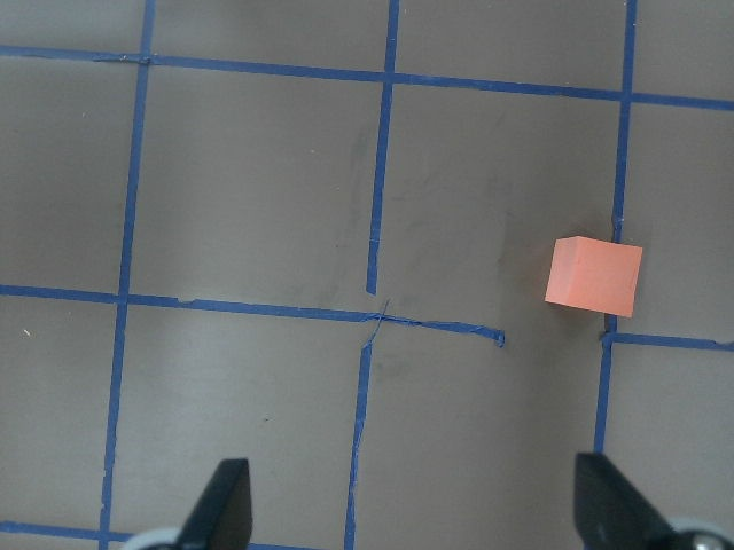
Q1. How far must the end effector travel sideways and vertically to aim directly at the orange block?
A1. right 17.9 cm; up 3.0 cm

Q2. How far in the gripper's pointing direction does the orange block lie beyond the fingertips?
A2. roughly 31.0 cm

